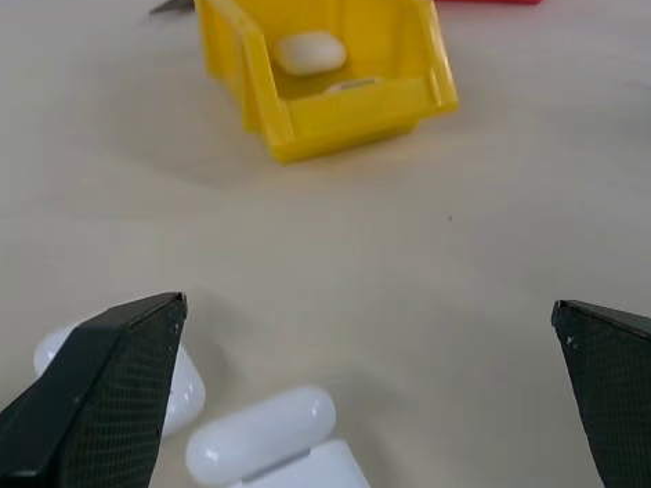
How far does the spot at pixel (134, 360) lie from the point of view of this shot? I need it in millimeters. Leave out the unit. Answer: 76
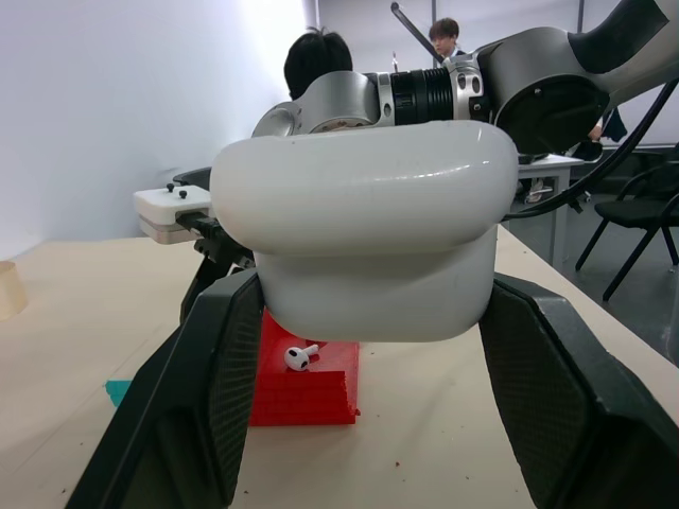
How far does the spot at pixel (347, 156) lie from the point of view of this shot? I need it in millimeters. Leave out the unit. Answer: 74
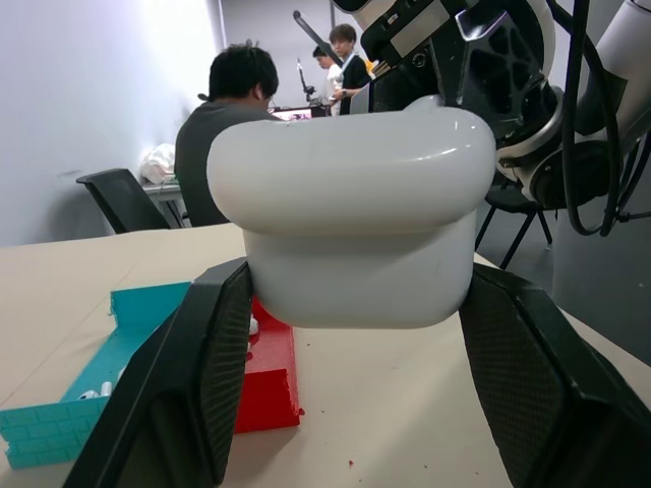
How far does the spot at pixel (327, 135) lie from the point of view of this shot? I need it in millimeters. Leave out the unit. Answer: 77
